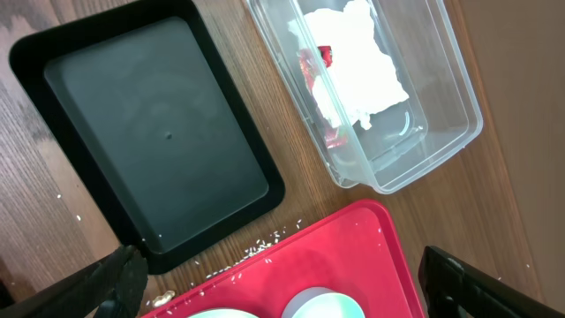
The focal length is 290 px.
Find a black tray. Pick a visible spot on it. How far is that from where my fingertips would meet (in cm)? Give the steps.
Where the fingertips would meet: at (280, 261), depth ~ 9.5 cm
Black tray: at (122, 74), depth ~ 32.8 cm
Forward = object depth - fingertip depth = 32.8 - 9.5 = 23.3 cm
Right of the fingertips ~ -18.5 cm
Down from the fingertips ~ -13.2 cm
Total distance = sqrt(forward**2 + right**2 + down**2) = sqrt(23.3**2 + (-18.5)**2 + (-13.2)**2) = 32.5 cm
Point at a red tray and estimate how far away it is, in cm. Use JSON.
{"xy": [342, 255], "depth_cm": 42.1}
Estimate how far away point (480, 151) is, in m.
0.514
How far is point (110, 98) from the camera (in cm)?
32.5
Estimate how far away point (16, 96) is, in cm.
29.7
